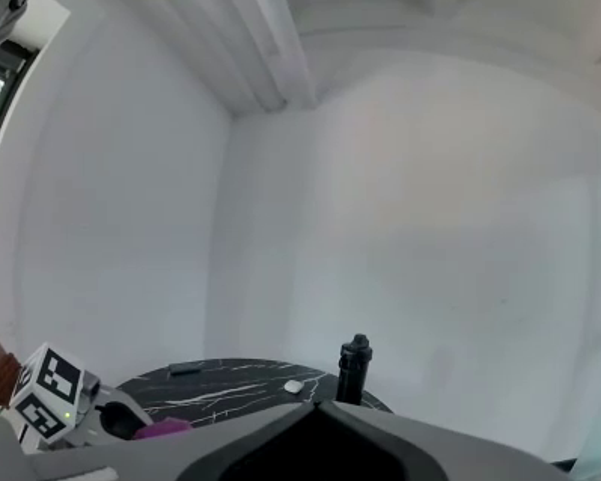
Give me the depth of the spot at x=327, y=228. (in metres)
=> 1.111 m
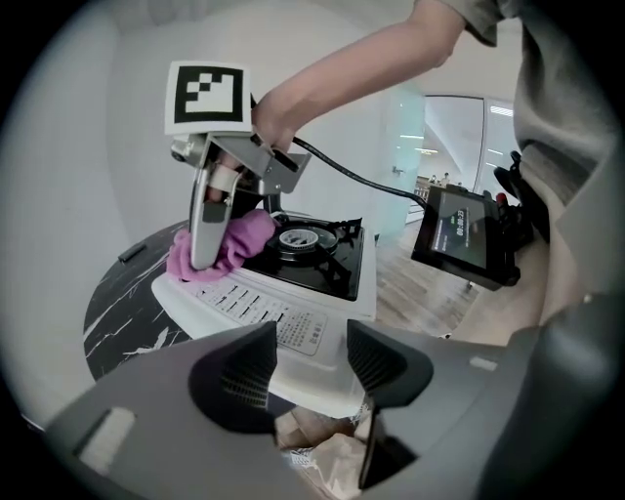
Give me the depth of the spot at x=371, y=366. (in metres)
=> 0.061 m
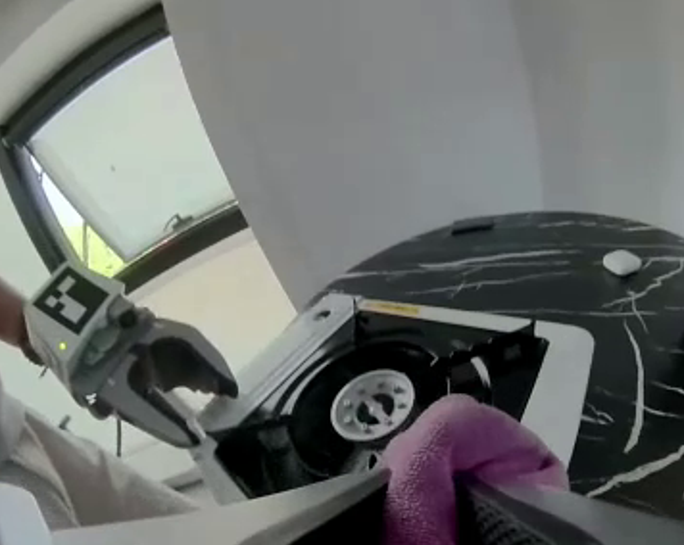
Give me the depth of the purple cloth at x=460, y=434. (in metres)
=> 0.086 m
